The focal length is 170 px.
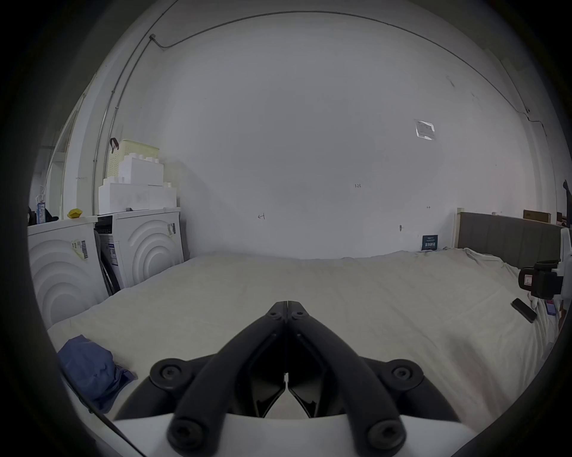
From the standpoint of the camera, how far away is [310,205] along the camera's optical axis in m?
1.087

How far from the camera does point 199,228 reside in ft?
3.904

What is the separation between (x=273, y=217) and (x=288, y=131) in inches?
23.88

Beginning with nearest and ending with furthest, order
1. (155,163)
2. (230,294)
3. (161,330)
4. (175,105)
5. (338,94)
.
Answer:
(161,330) < (230,294) < (155,163) < (338,94) < (175,105)

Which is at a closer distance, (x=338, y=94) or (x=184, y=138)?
(x=338, y=94)

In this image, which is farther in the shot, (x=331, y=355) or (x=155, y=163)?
(x=155, y=163)

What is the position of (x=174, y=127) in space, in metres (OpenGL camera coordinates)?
(-0.985, 0.898, -1.099)

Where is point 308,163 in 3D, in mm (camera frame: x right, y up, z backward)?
(145, 430, -1052)

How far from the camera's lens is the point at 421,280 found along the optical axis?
56.9 cm

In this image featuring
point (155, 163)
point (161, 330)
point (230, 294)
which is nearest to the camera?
point (161, 330)

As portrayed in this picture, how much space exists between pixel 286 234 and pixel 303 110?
88.8 centimetres

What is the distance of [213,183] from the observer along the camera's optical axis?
3.724 ft

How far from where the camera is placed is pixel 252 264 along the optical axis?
920 millimetres

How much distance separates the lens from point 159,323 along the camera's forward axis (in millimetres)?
348

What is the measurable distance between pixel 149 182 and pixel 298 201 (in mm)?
983

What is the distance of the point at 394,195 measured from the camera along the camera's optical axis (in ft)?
3.344

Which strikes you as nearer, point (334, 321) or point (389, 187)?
point (334, 321)

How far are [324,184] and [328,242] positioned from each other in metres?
0.377

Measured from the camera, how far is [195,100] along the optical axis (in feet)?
3.440

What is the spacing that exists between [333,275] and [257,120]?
1118 millimetres

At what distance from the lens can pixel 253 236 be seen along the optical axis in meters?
1.151

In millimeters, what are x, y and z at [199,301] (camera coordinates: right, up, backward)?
(-302, -251, -503)

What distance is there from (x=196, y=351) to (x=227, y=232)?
94.4cm
